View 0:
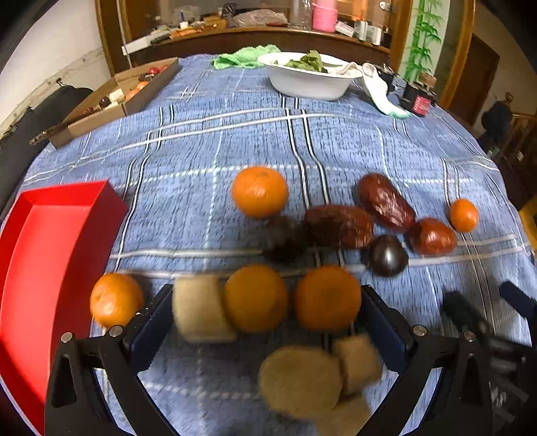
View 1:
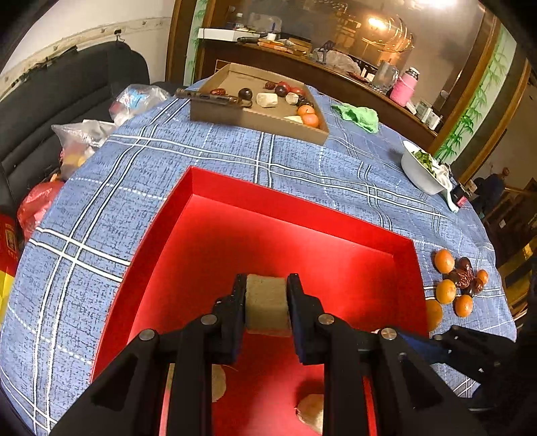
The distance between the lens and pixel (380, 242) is 192 millimeters.
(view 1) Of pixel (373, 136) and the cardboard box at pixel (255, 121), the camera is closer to the cardboard box at pixel (255, 121).
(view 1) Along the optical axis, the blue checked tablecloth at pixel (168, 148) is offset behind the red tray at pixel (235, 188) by 37 millimeters.
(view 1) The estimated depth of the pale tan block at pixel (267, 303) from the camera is 97 millimeters.
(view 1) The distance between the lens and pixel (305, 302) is 90 millimeters.
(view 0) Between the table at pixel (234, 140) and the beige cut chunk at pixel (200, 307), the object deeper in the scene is the table.
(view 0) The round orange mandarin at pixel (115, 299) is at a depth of 79 millimeters.
